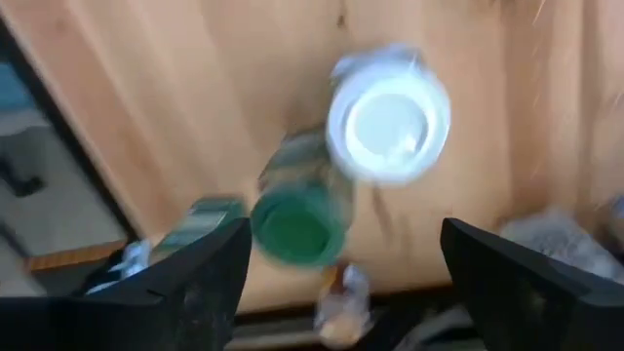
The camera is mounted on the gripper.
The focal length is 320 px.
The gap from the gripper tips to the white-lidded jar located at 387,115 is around 5 cm.
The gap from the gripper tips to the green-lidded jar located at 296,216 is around 4 cm.
